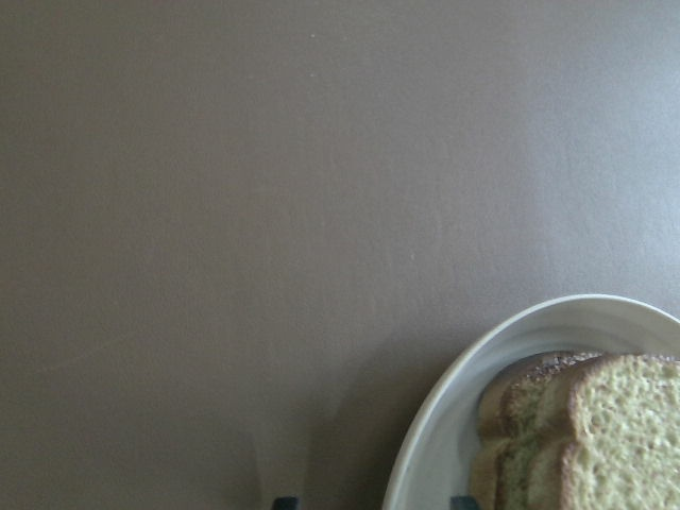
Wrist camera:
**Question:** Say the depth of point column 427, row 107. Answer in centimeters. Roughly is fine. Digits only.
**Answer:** 22

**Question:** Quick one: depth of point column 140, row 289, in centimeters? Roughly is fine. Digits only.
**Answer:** 16

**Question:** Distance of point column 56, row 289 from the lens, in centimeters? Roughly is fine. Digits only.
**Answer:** 15

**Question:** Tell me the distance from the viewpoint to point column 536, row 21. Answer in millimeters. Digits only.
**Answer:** 250

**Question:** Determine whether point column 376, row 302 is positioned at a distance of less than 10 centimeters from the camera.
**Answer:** No.

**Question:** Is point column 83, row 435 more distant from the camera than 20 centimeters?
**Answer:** No.

